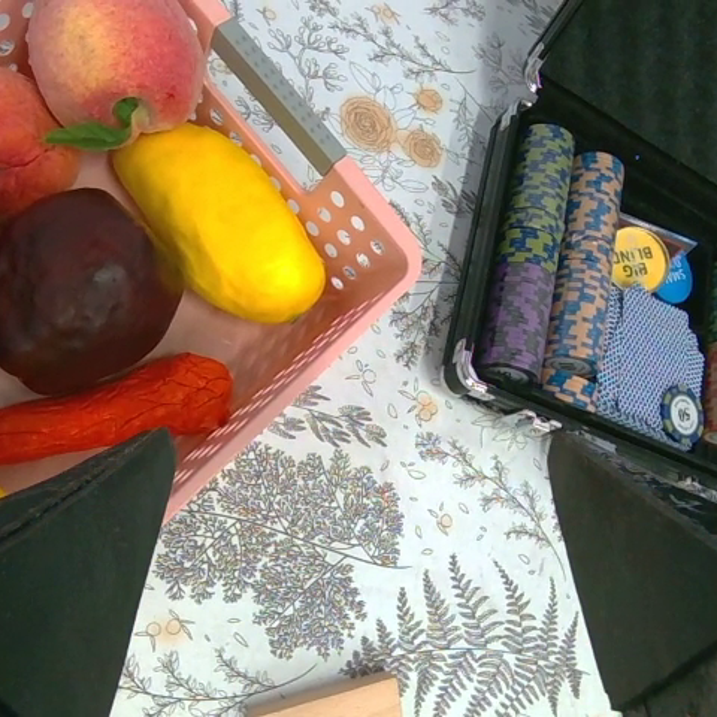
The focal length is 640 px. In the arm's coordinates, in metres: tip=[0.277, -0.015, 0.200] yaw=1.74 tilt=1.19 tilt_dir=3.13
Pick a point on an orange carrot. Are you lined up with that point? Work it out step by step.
Orange carrot: at (60, 418)
Where the gripper would land, going straight down: (200, 498)
Error right in the image ≈ -0.066 m
Error up in the image ≈ 0.029 m
Image right, in the arm's axes = (cos(yaw), sin(yaw)) = (cos(1.74), sin(1.74)) = (-0.168, 0.986)
Image up, in the arm's axes = (-sin(yaw), cos(yaw)) = (-0.986, -0.168)
Move = error right × image right + error up × image up = -0.066 × (-0.168, 0.986) + 0.029 × (-0.986, -0.168) = (-0.018, -0.070) m
New position = tip + move = (0.277, -0.015) + (-0.018, -0.070) = (0.259, -0.085) m
Length of the move = √((-0.018)² + (-0.070)²) = 0.072 m
Lined up (within 0.02 m)? 0.072 ≥ 0.02, so no
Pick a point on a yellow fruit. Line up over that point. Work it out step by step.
Yellow fruit: at (217, 217)
Where the gripper would land, going straight down: (200, 498)
Error right in the image ≈ -0.013 m, ignoring height (the point only appears right of the landing spot because of the viewpoint)
Error up in the image ≈ 0.122 m
Image right, in the arm's axes = (cos(yaw), sin(yaw)) = (cos(1.74), sin(1.74)) = (-0.168, 0.986)
Image up, in the arm's axes = (-sin(yaw), cos(yaw)) = (-0.986, -0.168)
Move = error right × image right + error up × image up = -0.013 × (-0.168, 0.986) + 0.122 × (-0.986, -0.168) = (-0.118, -0.033) m
New position = tip + move = (0.277, -0.015) + (-0.118, -0.033) = (0.159, -0.048) m
Length of the move = √((-0.118)² + (-0.033)²) = 0.123 m
Lined up before the move (within 0.02 m)? 0.123 ≥ 0.02, so no
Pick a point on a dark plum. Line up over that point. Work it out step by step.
Dark plum: at (75, 292)
Where the gripper would land, going straight down: (200, 498)
Error right in the image ≈ -0.066 m
Error up in the image ≈ 0.070 m
Image right, in the arm's axes = (cos(yaw), sin(yaw)) = (cos(1.74), sin(1.74)) = (-0.168, 0.986)
Image up, in the arm's axes = (-sin(yaw), cos(yaw)) = (-0.986, -0.168)
Move = error right × image right + error up × image up = -0.066 × (-0.168, 0.986) + 0.070 × (-0.986, -0.168) = (-0.058, -0.077) m
New position = tip + move = (0.277, -0.015) + (-0.058, -0.077) = (0.219, -0.092) m
Length of the move = √((-0.058)² + (-0.077)²) = 0.096 m
Lined up before the move (within 0.02 m)? 0.096 ≥ 0.02, so no
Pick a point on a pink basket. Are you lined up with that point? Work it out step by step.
Pink basket: at (359, 224)
Where the gripper would land, going straight down: (200, 498)
Error right in the image ≈ 0.052 m
Error up in the image ≈ 0.126 m
Image right, in the arm's axes = (cos(yaw), sin(yaw)) = (cos(1.74), sin(1.74)) = (-0.168, 0.986)
Image up, in the arm's axes = (-sin(yaw), cos(yaw)) = (-0.986, -0.168)
Move = error right × image right + error up × image up = 0.052 × (-0.168, 0.986) + 0.126 × (-0.986, -0.168) = (-0.133, 0.030) m
New position = tip + move = (0.277, -0.015) + (-0.133, 0.030) = (0.144, 0.015) m
Length of the move = √((-0.133)² + 0.030²) = 0.136 m
Lined up (within 0.02 m)? 0.136 ≥ 0.02, so no
